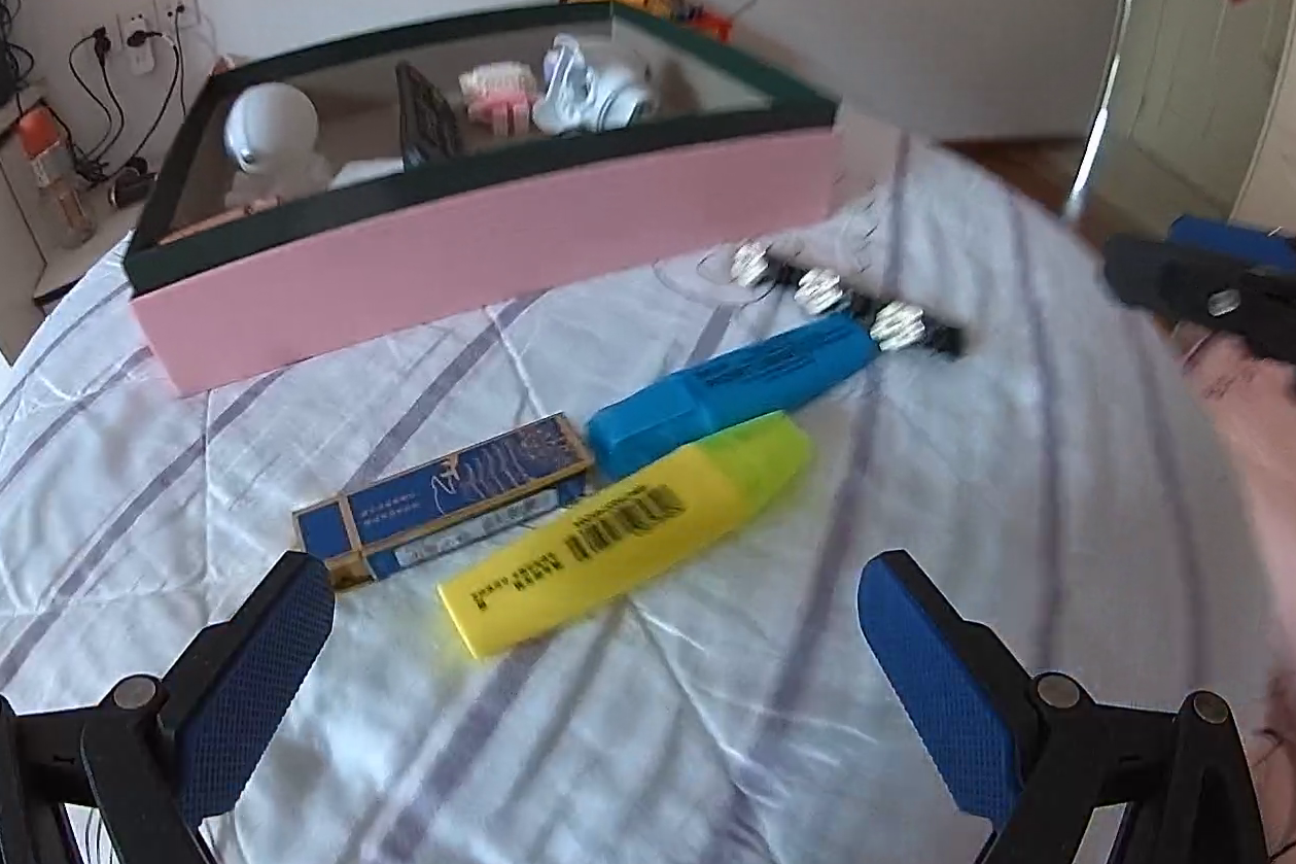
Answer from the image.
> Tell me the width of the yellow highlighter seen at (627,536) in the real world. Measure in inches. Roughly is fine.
1 inch
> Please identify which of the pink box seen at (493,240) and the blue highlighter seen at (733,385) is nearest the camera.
the blue highlighter
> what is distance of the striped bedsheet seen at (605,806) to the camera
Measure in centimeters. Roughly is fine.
11 centimeters
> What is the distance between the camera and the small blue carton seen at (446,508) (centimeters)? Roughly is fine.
15 centimeters
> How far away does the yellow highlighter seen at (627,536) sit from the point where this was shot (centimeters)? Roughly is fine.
15 centimeters
